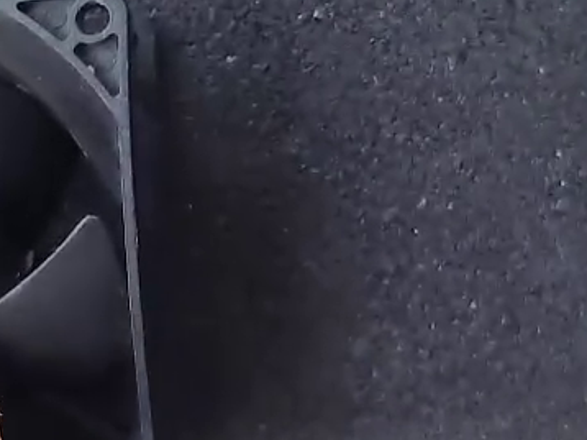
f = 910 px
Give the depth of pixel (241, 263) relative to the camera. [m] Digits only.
0.150
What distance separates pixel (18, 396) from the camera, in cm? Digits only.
12.9
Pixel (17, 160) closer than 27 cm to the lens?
Yes
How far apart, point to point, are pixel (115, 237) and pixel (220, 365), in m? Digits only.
0.036
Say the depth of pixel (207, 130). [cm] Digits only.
14.9
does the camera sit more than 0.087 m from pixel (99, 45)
Yes
